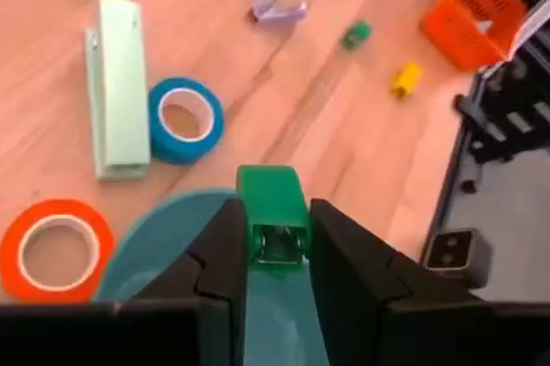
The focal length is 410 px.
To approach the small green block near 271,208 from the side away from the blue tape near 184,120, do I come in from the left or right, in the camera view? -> right
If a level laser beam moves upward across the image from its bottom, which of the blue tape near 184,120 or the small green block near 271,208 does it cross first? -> the small green block
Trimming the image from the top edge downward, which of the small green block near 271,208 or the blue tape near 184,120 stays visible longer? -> the small green block
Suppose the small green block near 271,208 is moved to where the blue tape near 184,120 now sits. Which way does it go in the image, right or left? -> left
